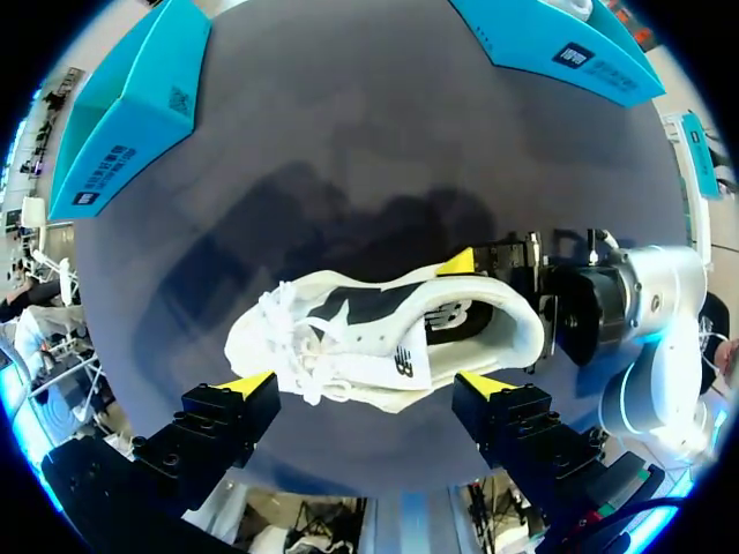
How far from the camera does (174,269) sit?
0.258 meters

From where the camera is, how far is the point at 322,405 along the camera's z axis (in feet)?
0.913

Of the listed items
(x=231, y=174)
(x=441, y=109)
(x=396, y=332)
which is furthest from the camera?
(x=231, y=174)

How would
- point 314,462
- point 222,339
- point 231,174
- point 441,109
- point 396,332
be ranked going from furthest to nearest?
point 314,462
point 222,339
point 231,174
point 441,109
point 396,332

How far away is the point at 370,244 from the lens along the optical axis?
0.240 meters

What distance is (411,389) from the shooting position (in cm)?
14.9

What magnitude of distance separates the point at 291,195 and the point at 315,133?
0.242ft

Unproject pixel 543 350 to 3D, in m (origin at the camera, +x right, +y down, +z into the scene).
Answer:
(0.159, 0.061, 0.173)

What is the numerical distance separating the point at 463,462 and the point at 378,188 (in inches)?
16.19

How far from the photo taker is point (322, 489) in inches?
12.55

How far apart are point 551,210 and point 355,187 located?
23.1 cm

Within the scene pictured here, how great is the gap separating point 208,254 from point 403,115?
10.81 inches

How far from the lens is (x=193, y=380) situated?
0.290m

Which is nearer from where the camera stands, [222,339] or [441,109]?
[441,109]

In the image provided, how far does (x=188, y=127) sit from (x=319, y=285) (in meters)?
0.287

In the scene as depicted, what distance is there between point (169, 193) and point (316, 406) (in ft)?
1.164

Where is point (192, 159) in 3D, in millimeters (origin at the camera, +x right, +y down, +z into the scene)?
(-230, -161, 229)

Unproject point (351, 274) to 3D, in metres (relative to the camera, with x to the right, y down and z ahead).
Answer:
(-0.016, -0.009, 0.247)

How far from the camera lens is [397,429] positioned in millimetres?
280

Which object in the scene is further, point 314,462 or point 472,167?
point 314,462

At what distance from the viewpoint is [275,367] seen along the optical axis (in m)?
0.189

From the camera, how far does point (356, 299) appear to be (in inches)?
7.55

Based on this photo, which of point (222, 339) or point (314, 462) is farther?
point (314, 462)
